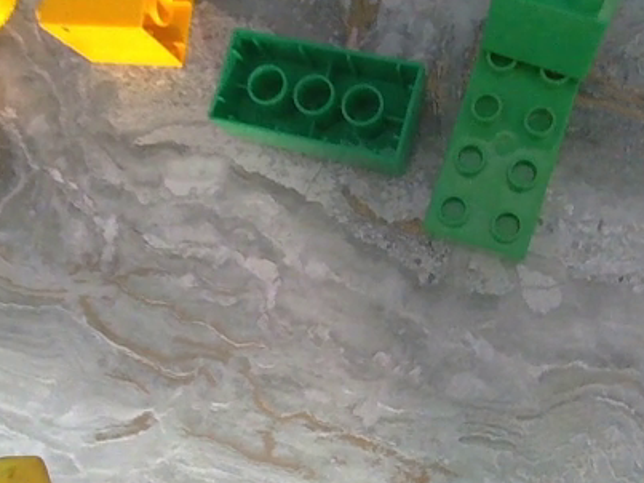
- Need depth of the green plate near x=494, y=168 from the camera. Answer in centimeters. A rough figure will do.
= 18
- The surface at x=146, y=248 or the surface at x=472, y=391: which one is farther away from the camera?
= surface at x=146, y=248
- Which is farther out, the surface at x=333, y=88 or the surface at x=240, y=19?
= surface at x=240, y=19
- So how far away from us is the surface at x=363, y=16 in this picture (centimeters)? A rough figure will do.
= 22
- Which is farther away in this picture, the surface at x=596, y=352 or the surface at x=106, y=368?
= surface at x=106, y=368
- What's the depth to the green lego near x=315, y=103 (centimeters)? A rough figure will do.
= 21
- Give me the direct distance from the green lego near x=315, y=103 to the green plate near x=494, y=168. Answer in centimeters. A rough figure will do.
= 6
